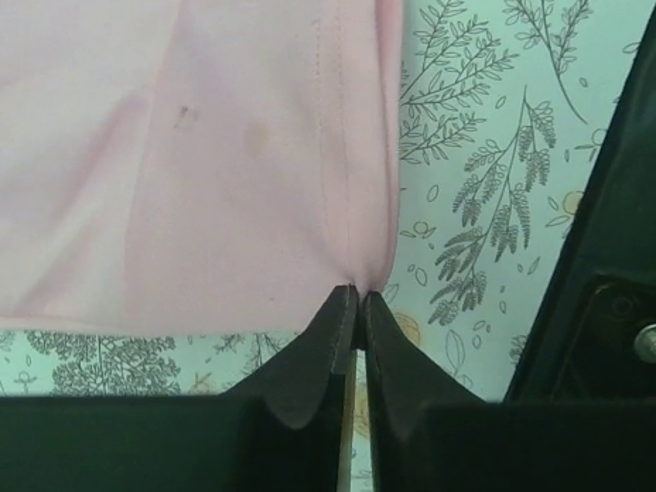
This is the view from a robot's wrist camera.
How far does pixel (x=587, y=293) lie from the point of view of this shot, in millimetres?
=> 245 mm from the camera.
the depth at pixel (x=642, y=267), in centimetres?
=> It's roughly 23.8 cm from the lens.
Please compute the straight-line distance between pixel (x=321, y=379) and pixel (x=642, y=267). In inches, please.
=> approx 8.2 in
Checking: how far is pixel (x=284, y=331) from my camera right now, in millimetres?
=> Depth: 272 mm.
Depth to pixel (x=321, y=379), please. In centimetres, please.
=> Roughly 8.6 cm from the viewpoint.
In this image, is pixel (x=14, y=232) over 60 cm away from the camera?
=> no
